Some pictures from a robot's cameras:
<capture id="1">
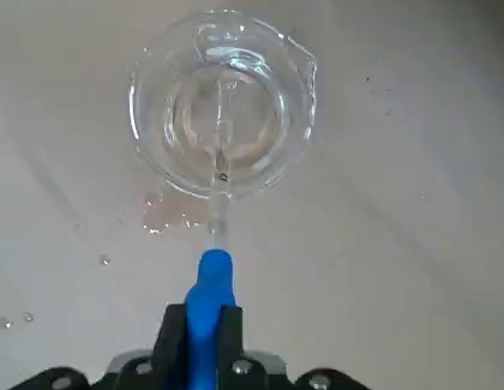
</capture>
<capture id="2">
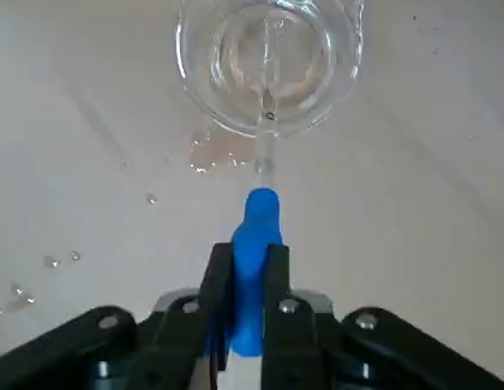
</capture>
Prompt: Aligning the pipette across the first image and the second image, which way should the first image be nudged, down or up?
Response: up

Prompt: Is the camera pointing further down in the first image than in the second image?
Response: no

